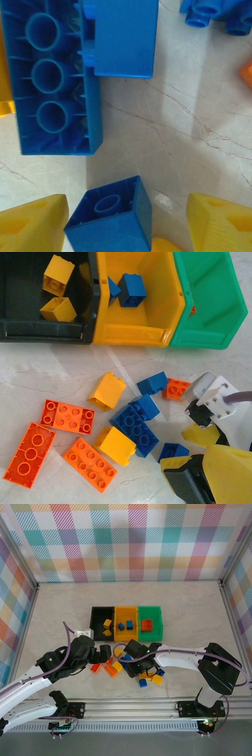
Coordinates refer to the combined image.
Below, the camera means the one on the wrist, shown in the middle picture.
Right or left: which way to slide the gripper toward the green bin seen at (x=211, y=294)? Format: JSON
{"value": "right"}
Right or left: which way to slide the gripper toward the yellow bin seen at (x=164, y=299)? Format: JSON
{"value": "right"}
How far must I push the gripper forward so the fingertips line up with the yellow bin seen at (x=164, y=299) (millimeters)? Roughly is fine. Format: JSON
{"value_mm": 254}
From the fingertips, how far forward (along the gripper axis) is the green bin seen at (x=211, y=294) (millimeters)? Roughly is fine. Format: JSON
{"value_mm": 325}
